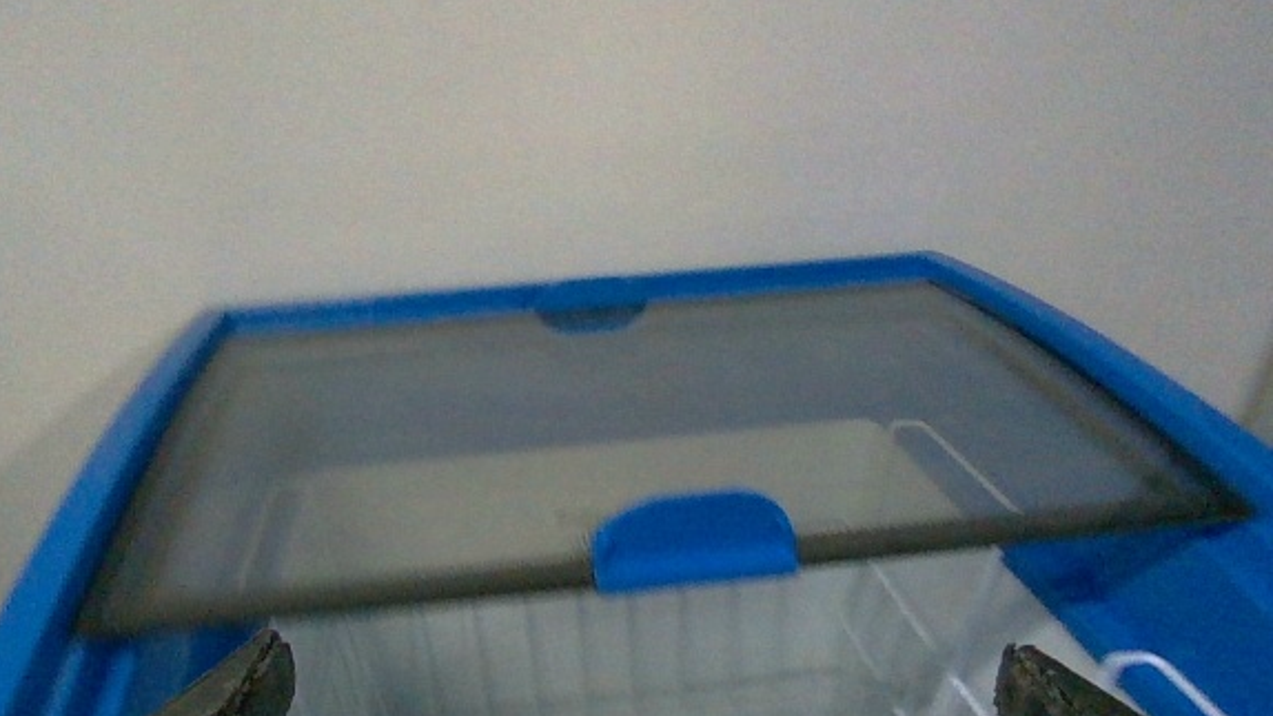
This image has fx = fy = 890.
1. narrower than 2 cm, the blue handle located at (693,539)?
No.
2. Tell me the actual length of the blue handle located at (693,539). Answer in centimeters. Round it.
8 cm or so.
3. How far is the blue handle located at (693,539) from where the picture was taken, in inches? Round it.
Looks like 13 in.
